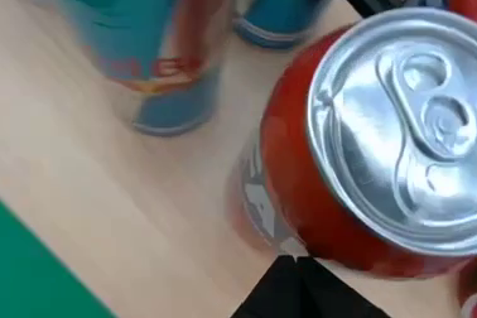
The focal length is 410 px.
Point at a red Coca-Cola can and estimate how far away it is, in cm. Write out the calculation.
Pixel: (394, 181)
Opposite edges: (369, 270), (434, 10)
Size in pixels = sqrt((434 - 369)^2 + (270 - 10)^2) = 268 px
True size: about 5.8 cm
Distance = focal length * true size / size in pixels = 410 * 5.8 / 268 = 8.9 cm
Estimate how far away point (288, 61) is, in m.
0.207
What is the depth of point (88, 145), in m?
0.187
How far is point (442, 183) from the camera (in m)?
0.083
